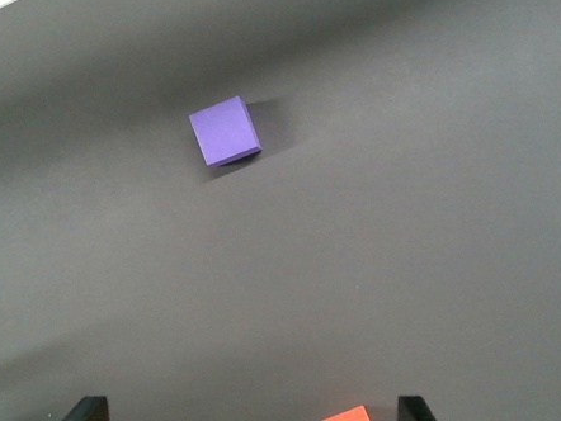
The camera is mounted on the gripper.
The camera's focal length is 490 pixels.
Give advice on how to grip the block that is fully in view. Turn the gripper to line up with two opposite flat sides, then close it gently.
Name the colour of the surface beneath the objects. Grey
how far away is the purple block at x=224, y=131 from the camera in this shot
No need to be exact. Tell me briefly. 559 millimeters from the camera.
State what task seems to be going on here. Picking up or moving coloured blocks
